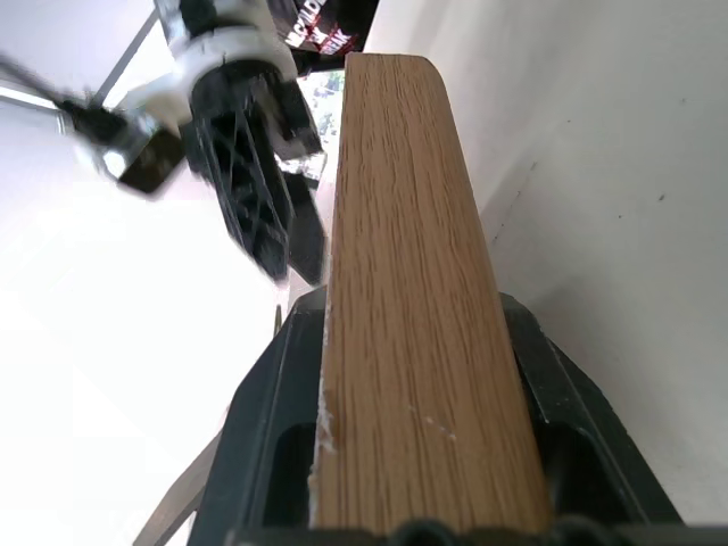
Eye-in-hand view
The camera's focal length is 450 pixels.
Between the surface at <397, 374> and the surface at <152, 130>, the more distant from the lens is the surface at <152, 130>.
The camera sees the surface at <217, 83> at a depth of 8 inches.
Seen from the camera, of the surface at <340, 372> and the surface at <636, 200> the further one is the surface at <636, 200>.
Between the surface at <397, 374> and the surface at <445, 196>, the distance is 2 inches.
